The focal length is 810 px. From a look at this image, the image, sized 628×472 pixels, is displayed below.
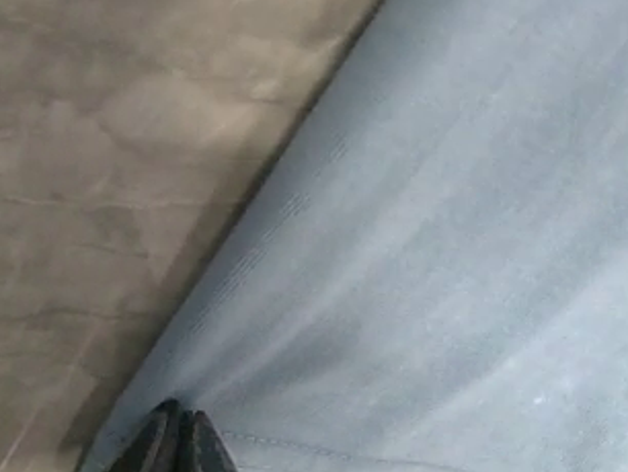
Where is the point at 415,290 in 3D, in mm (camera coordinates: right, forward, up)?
(18, 149, -10)

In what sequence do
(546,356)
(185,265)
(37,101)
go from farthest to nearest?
(546,356), (185,265), (37,101)

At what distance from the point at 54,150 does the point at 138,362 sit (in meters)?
0.04

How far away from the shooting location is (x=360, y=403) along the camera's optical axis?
0.531 ft

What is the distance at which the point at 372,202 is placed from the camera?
5.19 inches

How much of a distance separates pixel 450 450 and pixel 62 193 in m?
0.11

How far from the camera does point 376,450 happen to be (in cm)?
17.4

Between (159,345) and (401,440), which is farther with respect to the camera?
(401,440)

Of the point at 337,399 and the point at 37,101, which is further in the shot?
the point at 337,399

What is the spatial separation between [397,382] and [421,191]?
0.05 m

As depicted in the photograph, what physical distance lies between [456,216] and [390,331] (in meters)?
0.03

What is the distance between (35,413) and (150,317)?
28 millimetres

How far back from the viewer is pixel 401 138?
5.01 inches

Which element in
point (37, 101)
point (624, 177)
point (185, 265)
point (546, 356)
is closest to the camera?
point (37, 101)

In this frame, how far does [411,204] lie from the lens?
0.447ft

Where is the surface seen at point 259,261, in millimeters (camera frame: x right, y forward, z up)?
(-9, 130, -4)

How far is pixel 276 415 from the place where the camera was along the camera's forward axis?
154 mm

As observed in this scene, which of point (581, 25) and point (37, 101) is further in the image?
point (581, 25)

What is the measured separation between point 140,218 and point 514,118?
62 millimetres

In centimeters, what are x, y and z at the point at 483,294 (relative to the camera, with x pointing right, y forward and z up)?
(3.2, 15.9, -1.2)

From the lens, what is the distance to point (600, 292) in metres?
0.18

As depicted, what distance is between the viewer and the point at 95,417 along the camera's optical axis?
0.14 metres

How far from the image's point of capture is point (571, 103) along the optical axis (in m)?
0.14
